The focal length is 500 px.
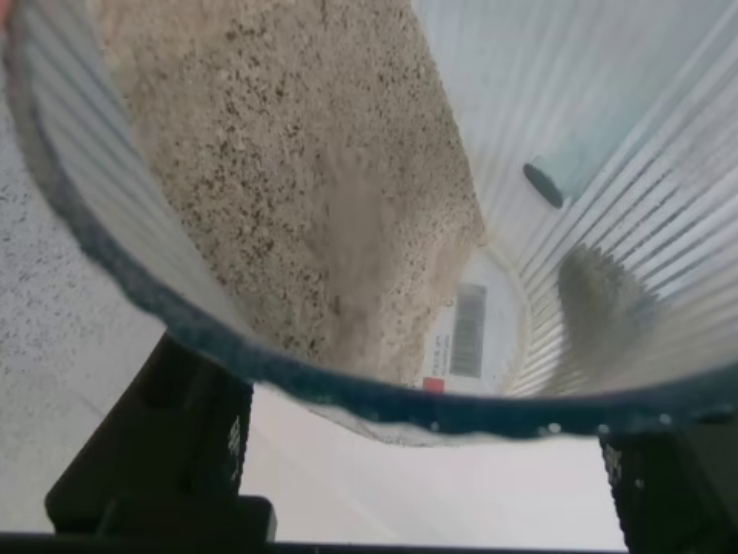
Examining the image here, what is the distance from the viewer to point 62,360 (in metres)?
0.359

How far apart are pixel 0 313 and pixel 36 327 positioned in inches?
1.56

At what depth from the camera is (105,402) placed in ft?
1.630

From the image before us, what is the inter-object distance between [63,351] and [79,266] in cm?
8.8

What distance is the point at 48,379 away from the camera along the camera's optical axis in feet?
1.174

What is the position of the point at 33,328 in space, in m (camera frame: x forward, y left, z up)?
(0.298, 0.200, -0.031)

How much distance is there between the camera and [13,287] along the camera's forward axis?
25.8 cm

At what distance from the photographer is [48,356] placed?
0.336 meters

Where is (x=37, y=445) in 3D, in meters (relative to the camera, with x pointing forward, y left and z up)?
(0.422, 0.281, -0.143)

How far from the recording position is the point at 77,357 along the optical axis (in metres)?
0.377

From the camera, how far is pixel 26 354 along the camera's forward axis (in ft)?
1.023

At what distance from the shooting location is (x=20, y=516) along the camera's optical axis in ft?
1.650
